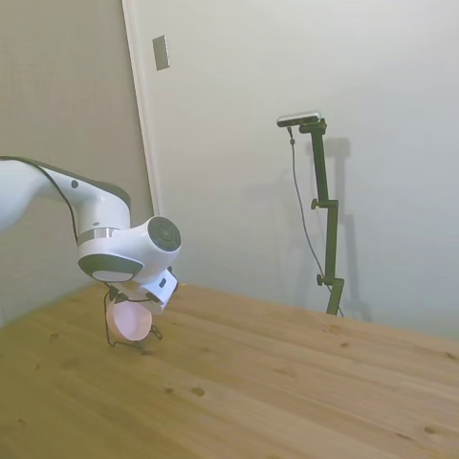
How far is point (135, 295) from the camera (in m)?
0.82
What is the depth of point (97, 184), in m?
0.68
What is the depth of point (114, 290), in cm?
86.0
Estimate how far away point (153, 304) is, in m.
0.81
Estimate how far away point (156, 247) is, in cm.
62.9
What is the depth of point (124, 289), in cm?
81.8
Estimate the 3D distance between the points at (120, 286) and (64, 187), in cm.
28.3
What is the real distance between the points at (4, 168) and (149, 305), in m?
0.43
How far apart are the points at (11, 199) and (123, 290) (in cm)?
38.4
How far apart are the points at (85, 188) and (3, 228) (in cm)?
18.1
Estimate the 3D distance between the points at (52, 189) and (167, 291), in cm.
30.7
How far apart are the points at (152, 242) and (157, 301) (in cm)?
18.1
